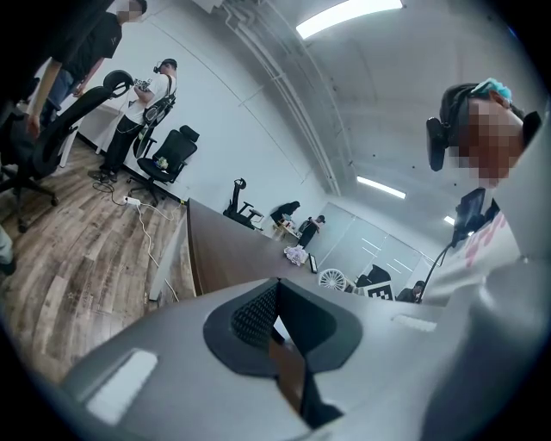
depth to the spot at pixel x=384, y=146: 236 centimeters
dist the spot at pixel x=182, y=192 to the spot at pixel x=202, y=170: 53 centimeters
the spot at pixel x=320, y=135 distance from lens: 285 centimeters
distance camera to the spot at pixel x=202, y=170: 204 centimeters
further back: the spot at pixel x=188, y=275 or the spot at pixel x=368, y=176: the spot at pixel x=368, y=176
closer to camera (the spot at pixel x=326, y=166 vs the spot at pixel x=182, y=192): the spot at pixel x=182, y=192
